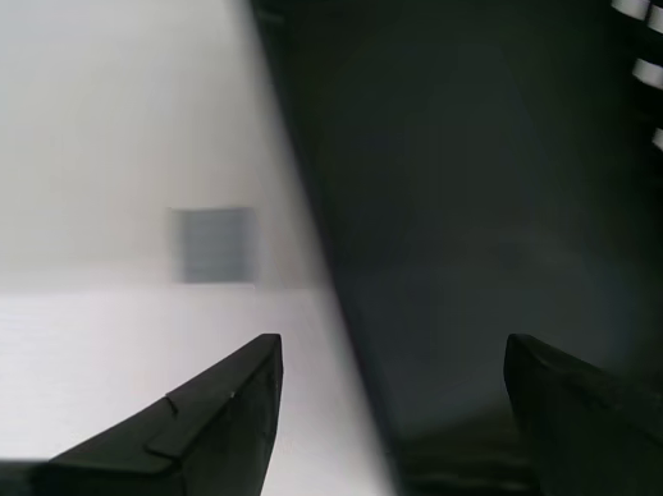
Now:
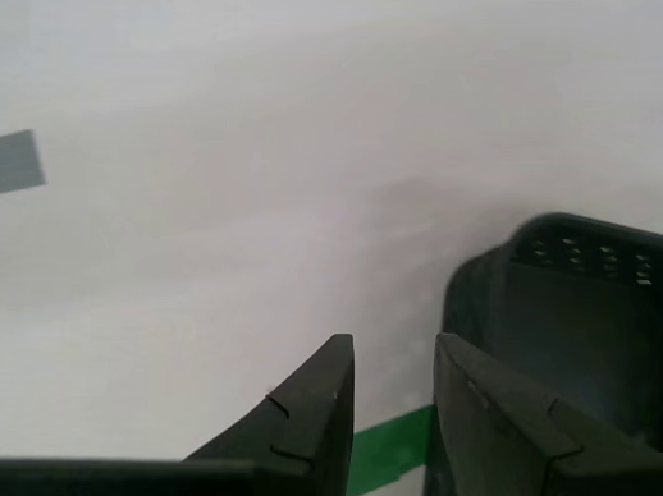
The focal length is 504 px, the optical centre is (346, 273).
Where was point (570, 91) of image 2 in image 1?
out of view
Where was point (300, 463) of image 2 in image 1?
on the gripper
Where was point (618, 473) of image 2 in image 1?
on the gripper
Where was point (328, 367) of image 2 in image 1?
on the gripper
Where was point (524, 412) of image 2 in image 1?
on the gripper
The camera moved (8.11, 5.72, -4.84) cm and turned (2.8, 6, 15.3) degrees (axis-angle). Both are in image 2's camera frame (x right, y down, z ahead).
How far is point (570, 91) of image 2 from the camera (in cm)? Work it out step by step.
Same point in image 1: out of view, so can't triangulate
Depth: about 27.1 cm
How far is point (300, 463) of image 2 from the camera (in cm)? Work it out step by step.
Same point in image 1: it moves with the camera, so can't triangulate
Depth: about 5.5 cm
